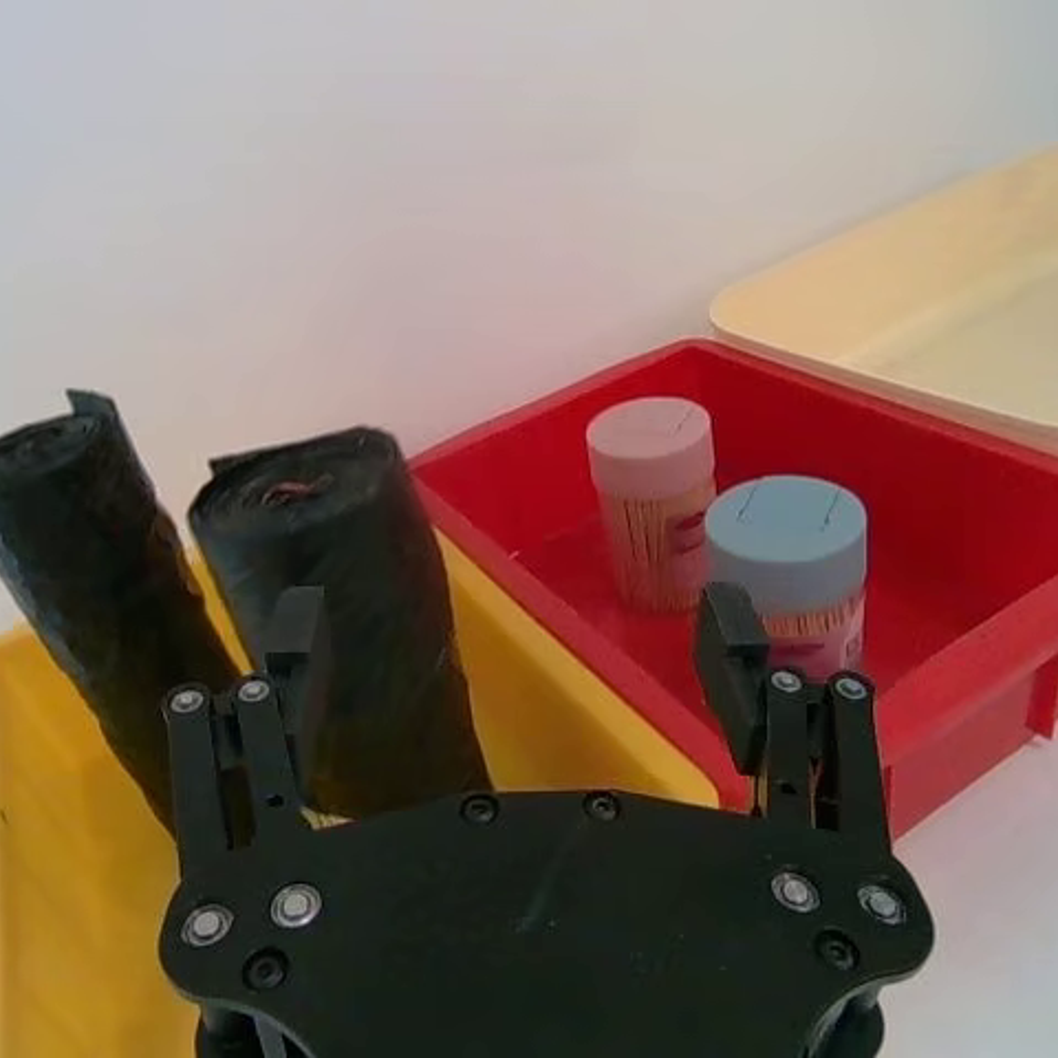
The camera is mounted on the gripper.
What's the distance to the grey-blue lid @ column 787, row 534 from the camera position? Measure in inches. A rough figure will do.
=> 10 inches
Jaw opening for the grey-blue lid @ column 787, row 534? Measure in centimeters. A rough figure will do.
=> 5 centimeters
